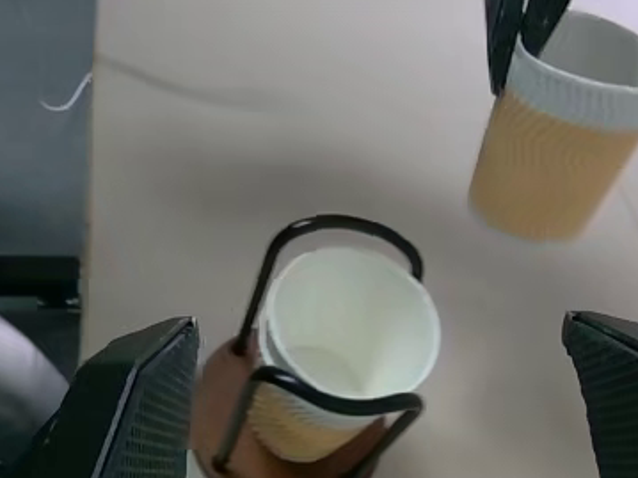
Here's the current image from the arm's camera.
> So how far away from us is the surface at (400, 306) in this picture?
29.8 centimetres.
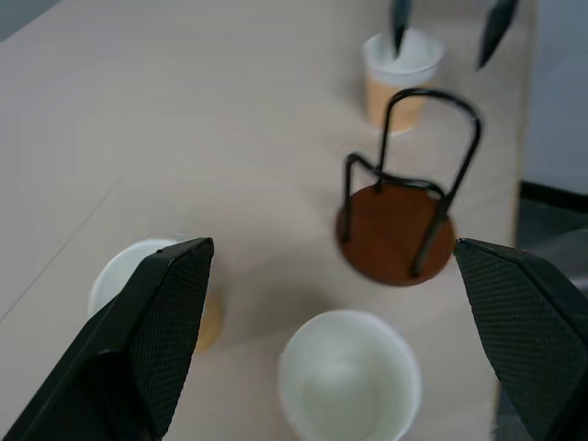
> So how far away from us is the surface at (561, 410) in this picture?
6.3 centimetres.
